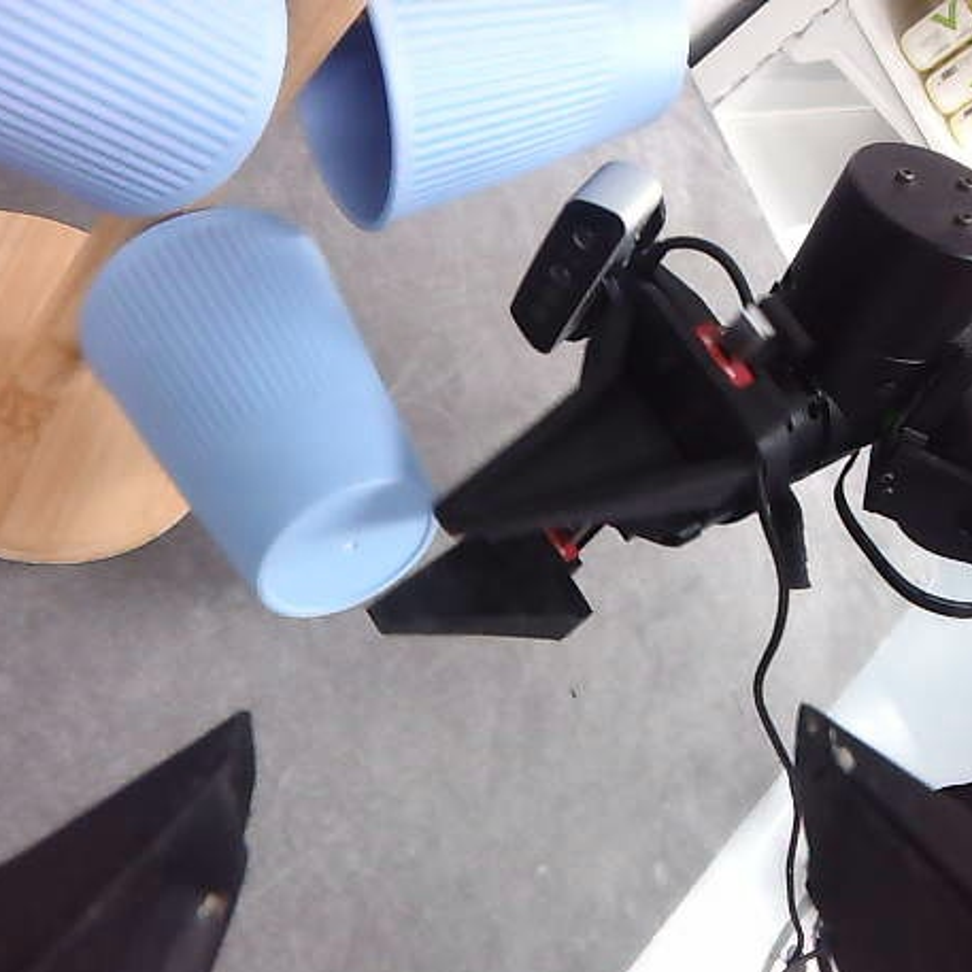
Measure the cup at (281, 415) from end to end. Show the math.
Actual span ≈ 12.5 cm
Opposite edges: (150, 230), (396, 579)
Apparent span = √((396 - 150)² + (579 - 230)²) = 427 px
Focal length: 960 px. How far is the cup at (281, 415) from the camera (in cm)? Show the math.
Distance = focal length · actual span / apparent span = 960 · 12.5 / 427 = 28.1 cm
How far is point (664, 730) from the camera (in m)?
0.57
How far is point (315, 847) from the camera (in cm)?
40.6
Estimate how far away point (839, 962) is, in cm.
10.9
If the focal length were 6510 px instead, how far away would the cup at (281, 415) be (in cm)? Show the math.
Distance = focal length · actual span / apparent span = 6510 · 12.5 / 427 = 190.6 cm
